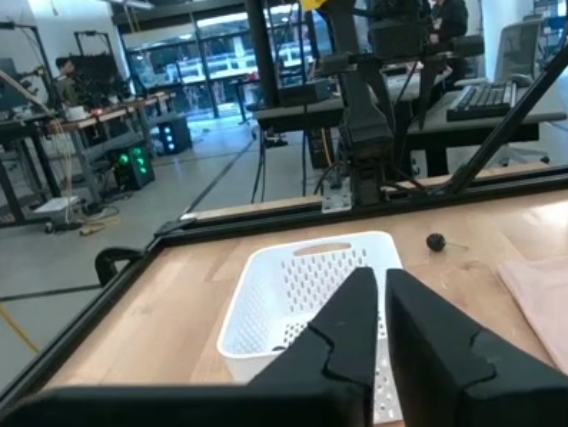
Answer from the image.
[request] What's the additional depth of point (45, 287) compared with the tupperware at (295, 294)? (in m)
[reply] 2.41 metres
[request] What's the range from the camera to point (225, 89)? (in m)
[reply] 4.96 metres
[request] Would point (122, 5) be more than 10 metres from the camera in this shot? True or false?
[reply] False
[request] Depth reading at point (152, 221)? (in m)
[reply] 3.53 metres
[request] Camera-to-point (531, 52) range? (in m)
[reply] 3.01 metres
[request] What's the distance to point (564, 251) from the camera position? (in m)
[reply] 0.53 metres
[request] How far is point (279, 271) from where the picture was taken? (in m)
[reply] 0.50 metres
